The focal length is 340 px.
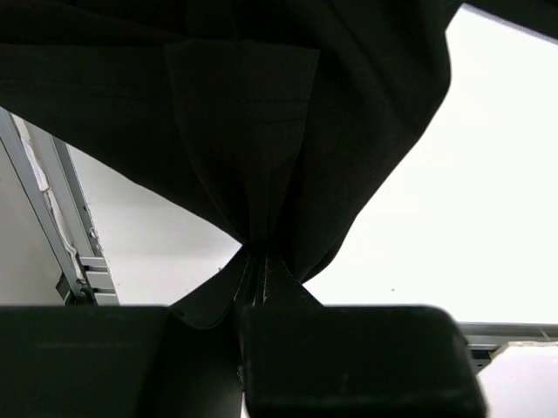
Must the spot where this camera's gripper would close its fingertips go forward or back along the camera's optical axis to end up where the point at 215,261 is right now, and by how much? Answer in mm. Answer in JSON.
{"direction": "forward", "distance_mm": 90}

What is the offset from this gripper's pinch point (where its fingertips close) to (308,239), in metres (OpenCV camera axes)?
(0.022, -0.004, 0.012)

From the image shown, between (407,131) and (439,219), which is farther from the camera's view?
(439,219)

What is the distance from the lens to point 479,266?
0.252 m

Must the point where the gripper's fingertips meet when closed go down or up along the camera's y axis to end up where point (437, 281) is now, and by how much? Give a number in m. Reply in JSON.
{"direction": "down", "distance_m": 0.037}

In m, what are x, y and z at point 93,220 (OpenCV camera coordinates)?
(-0.110, 0.005, 0.210)

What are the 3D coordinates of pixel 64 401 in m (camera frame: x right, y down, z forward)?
(-0.018, 0.016, 0.029)

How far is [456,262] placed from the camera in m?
0.249

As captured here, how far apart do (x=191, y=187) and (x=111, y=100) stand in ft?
0.176

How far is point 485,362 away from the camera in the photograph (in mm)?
356

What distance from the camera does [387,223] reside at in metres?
0.218

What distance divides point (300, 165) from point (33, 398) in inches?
5.26

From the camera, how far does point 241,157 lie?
0.147 meters

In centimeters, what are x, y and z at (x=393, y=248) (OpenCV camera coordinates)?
(8.4, 2.5, 23.6)

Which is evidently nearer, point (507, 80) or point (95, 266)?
point (507, 80)

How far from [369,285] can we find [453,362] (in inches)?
9.59

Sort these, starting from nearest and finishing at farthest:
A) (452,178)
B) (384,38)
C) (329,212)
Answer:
(384,38), (329,212), (452,178)

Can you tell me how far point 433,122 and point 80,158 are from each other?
0.598 feet

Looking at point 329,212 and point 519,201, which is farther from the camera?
point 519,201

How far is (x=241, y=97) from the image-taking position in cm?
14.1

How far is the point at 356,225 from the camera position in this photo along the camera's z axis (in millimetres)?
219

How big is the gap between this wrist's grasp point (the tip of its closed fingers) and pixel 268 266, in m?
0.038

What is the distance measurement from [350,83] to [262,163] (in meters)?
0.051

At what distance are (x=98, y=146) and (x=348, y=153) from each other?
4.69 inches

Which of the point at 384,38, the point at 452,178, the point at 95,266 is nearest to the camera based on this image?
the point at 384,38

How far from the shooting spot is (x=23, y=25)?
135 millimetres

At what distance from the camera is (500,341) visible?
338 millimetres
